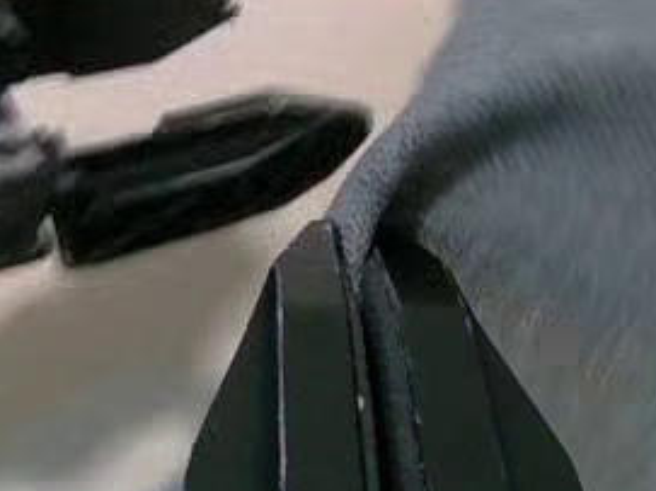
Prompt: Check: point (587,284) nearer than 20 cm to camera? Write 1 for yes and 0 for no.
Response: 1

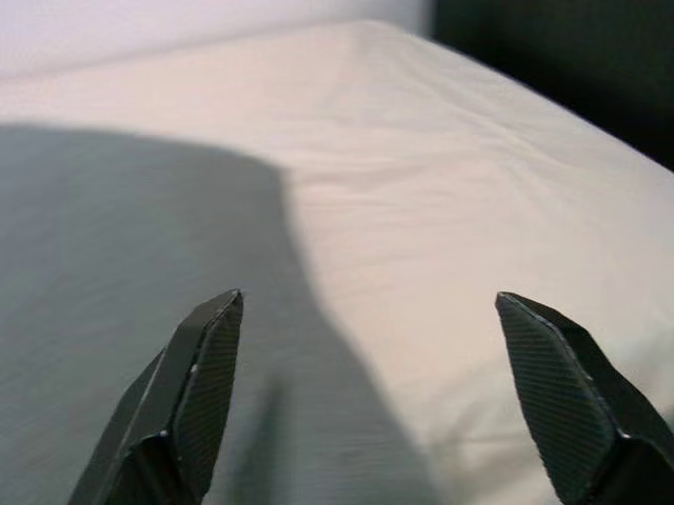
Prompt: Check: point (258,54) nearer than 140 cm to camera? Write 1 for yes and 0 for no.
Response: 1

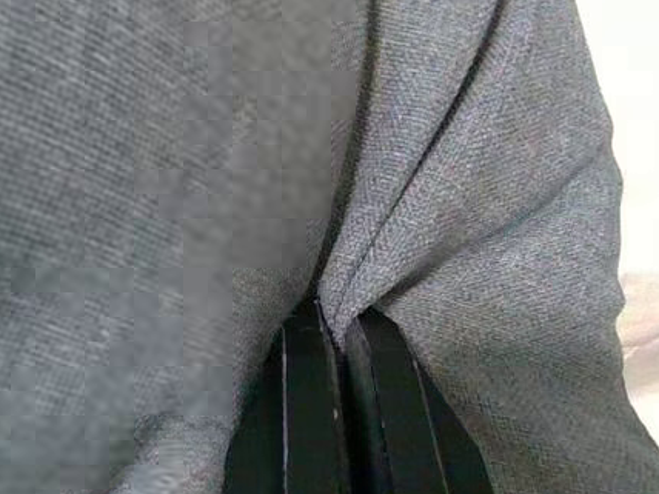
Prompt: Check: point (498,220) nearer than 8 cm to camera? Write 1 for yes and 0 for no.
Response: 0

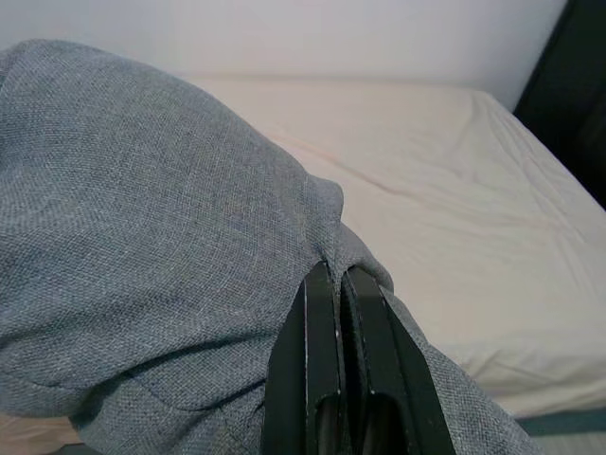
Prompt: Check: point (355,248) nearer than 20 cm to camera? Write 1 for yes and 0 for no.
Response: 1

